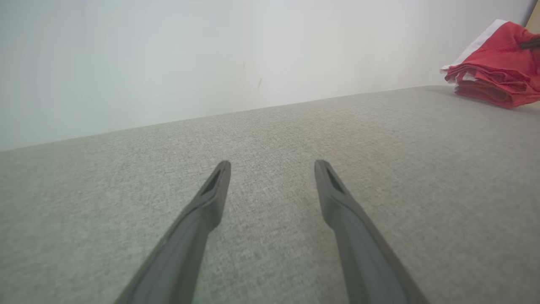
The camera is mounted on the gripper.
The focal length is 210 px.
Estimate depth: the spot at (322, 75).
20.0 in
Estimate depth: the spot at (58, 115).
11.9 in
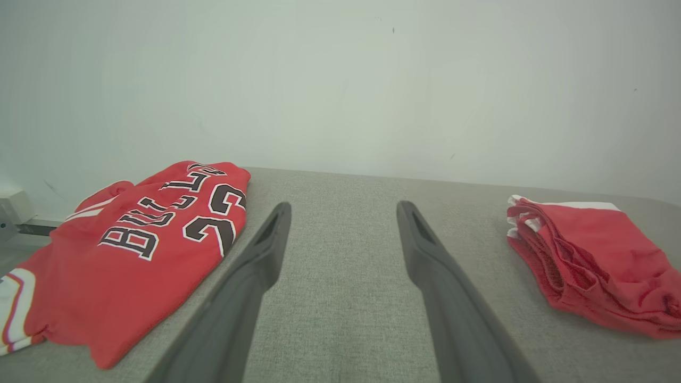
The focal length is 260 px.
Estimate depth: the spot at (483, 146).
23.0 in
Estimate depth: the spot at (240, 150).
23.2 in
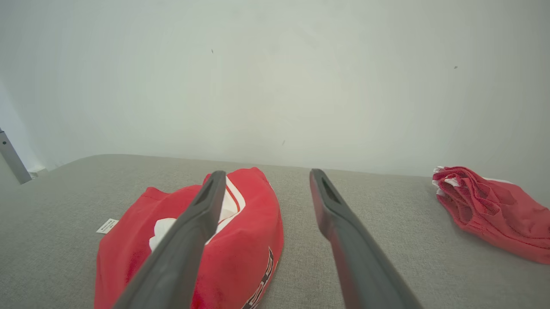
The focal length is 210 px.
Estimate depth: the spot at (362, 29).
17.5 in
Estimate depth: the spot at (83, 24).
23.1 in
